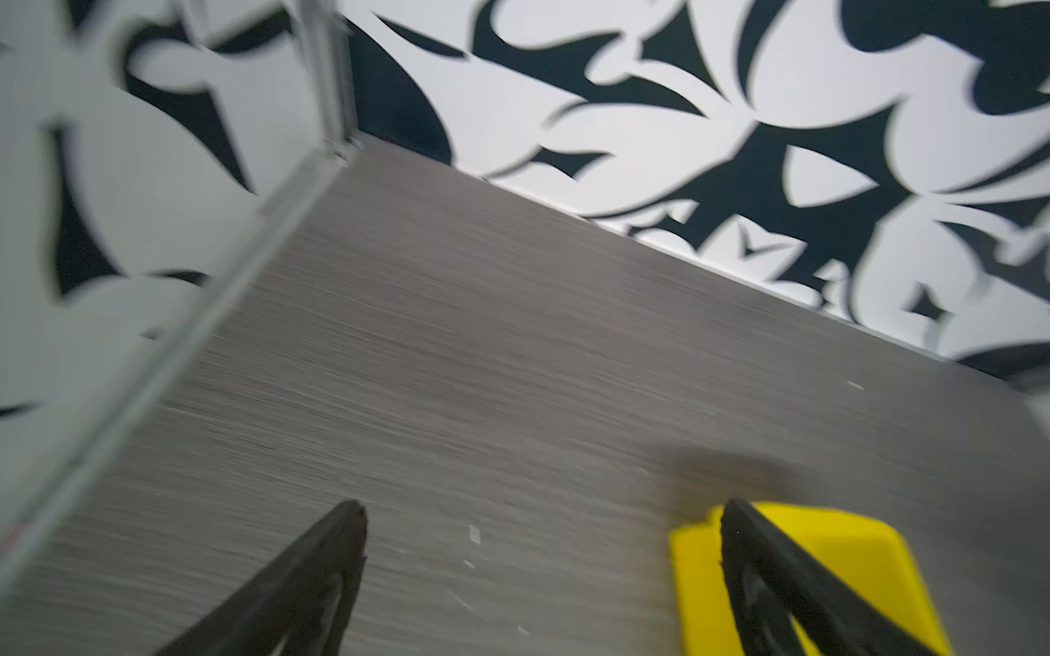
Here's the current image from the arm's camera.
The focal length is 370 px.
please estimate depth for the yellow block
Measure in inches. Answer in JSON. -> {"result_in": 12}
